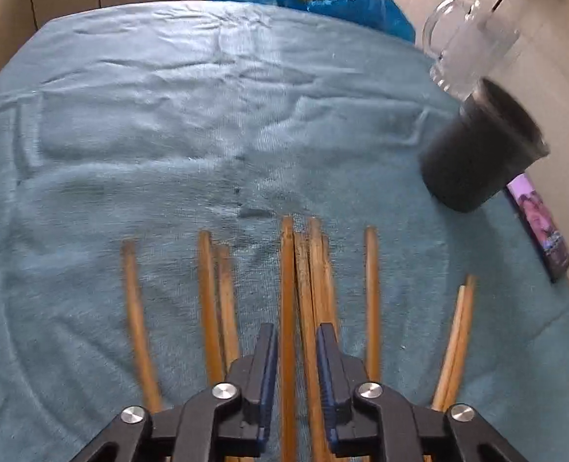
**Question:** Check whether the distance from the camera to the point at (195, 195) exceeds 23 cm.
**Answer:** nope

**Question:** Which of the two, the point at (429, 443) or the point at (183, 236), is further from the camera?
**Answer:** the point at (183, 236)

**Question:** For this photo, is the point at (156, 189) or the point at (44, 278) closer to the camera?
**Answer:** the point at (44, 278)

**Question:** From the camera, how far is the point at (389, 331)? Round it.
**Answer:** roughly 17 cm

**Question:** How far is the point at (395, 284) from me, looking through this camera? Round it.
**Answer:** roughly 19 cm

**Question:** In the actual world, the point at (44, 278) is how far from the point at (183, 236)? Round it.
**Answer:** roughly 9 cm

